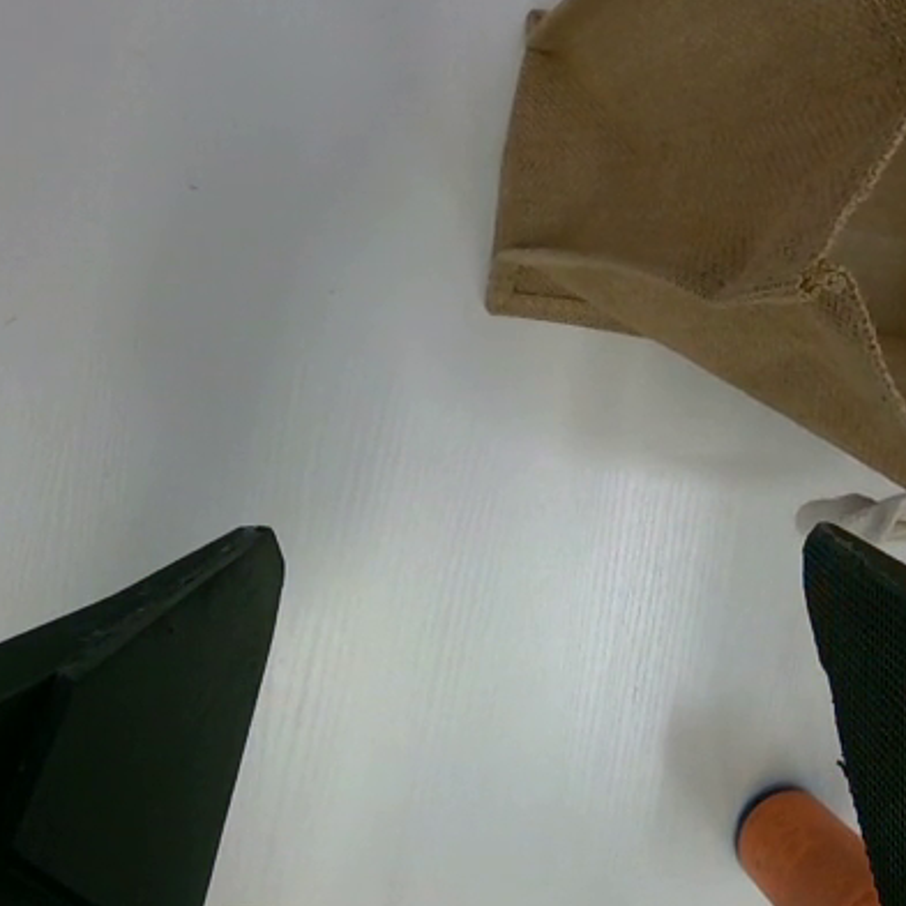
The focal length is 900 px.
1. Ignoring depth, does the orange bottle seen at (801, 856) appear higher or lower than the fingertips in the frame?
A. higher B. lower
B. lower
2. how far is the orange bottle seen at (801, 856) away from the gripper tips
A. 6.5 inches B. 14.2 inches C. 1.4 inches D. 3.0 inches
B. 14.2 inches
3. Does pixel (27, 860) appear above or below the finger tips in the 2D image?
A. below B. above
A. below
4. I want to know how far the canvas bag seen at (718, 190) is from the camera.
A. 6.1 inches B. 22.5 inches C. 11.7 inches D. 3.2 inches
C. 11.7 inches
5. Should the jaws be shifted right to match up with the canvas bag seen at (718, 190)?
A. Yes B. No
A. Yes
